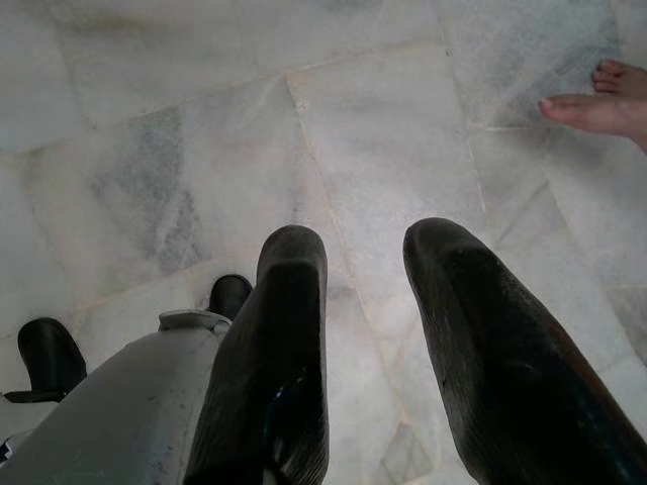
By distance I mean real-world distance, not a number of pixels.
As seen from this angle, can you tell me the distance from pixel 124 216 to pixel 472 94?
0.594 m

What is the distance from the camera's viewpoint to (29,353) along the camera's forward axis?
58.3cm

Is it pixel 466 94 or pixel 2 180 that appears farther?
pixel 466 94

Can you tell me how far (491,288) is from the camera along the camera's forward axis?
0.065 meters

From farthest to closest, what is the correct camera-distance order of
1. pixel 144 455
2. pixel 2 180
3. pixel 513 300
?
pixel 2 180 > pixel 144 455 > pixel 513 300

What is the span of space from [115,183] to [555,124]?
0.729 meters

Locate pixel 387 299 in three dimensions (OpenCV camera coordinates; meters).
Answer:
(0.103, 0.103, 0.668)

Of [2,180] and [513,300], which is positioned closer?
[513,300]

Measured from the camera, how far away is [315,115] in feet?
2.142

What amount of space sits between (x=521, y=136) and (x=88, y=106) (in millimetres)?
694

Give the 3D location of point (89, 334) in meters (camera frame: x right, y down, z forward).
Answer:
(-0.356, 0.150, 0.616)

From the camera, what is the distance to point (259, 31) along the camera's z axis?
63.7cm

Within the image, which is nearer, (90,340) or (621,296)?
(90,340)

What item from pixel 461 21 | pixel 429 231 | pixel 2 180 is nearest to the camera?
pixel 429 231

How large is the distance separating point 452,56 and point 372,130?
186 millimetres

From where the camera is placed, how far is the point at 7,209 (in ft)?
1.944

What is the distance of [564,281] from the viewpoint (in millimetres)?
710

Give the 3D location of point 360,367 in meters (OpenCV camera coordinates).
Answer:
(0.058, 0.212, 0.661)

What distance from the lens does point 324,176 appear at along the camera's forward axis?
2.158ft

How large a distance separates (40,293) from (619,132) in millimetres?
871

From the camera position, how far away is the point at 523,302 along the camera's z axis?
6.3 cm

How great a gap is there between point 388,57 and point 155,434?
0.657 meters

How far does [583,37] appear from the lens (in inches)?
27.95
